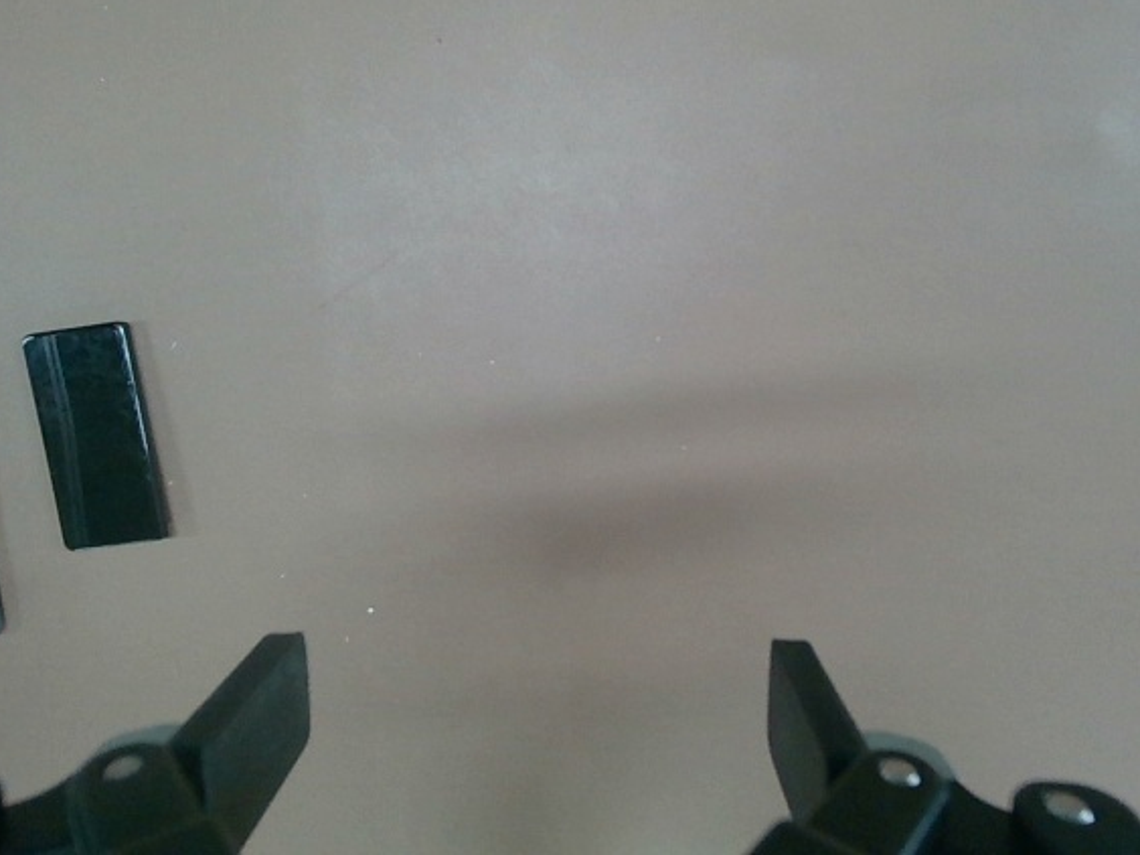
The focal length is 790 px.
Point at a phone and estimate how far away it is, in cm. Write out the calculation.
Pixel: (104, 471)
Opposite edges: (74, 329), (119, 543)
Span in pixels = √((119 − 74)² + (543 − 329)²) = 219 px
Physical span ≈ 15.7 cm
Distance from the camera = focal length × physical span ÷ span in pixels = 790 × 15.7 ÷ 219 = 56.6 cm
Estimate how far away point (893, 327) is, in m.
0.55
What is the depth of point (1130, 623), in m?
0.58
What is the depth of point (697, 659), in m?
0.58
